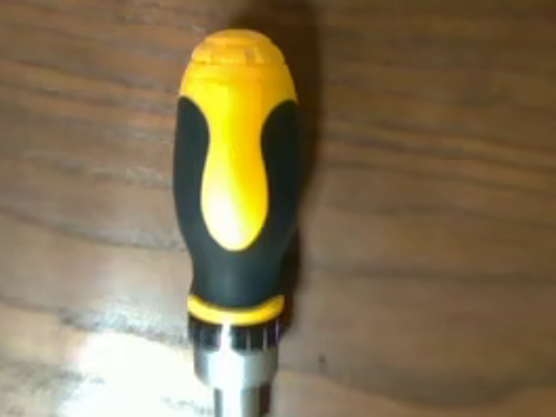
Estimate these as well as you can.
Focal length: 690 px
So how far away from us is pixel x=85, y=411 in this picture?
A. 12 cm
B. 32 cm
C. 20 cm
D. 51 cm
C.
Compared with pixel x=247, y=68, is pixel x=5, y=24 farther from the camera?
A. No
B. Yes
B.
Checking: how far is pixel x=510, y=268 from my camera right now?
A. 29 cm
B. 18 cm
B.
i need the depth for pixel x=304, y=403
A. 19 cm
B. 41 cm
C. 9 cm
A.
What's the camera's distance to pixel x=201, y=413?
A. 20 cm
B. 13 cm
A.
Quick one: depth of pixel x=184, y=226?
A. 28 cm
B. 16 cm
B.
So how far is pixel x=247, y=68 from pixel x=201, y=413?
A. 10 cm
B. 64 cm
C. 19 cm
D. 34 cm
A.
